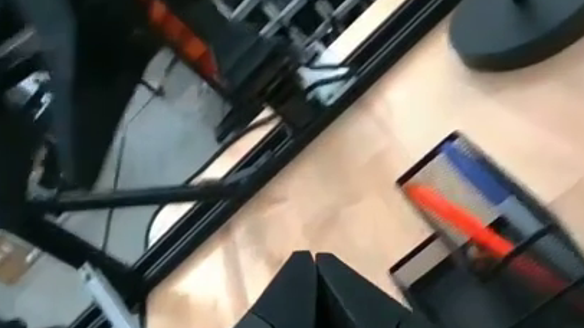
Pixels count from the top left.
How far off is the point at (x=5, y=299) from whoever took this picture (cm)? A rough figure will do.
approximately 421 cm
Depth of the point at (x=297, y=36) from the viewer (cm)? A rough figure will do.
approximately 221 cm
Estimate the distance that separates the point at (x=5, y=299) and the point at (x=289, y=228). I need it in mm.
approximately 4741 mm
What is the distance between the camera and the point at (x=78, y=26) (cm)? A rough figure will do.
approximately 17 cm
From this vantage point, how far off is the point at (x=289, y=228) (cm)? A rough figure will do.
approximately 55 cm
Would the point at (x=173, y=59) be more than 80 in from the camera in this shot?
yes
